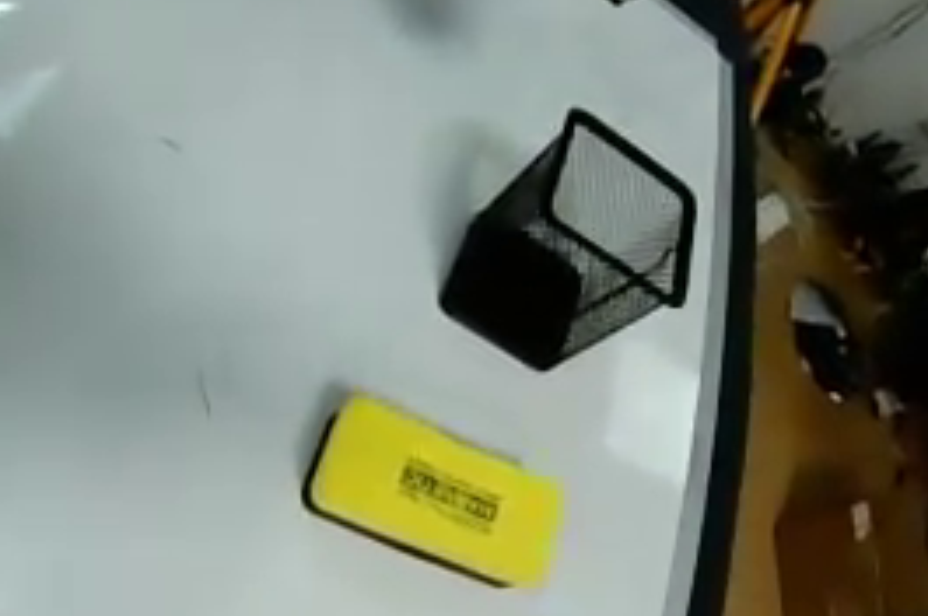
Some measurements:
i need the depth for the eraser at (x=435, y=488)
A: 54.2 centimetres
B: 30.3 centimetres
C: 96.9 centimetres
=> B
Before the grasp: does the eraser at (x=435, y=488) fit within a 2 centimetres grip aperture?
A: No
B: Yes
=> A
